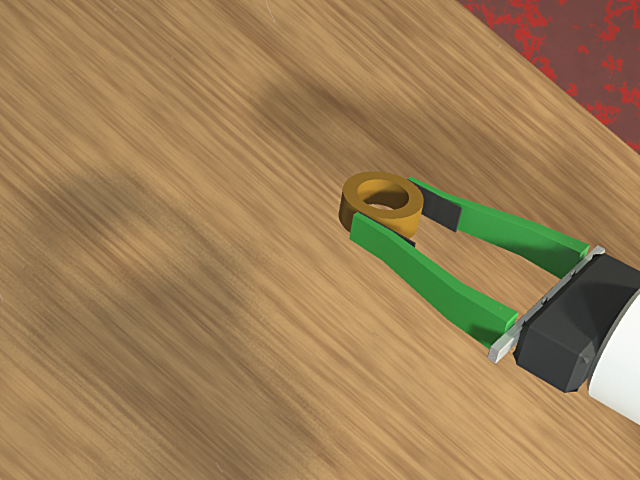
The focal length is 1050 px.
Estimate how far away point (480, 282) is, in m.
0.840
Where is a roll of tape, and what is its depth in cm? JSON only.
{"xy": [384, 194], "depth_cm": 66.0}
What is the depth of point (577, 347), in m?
0.544
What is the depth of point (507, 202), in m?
0.861
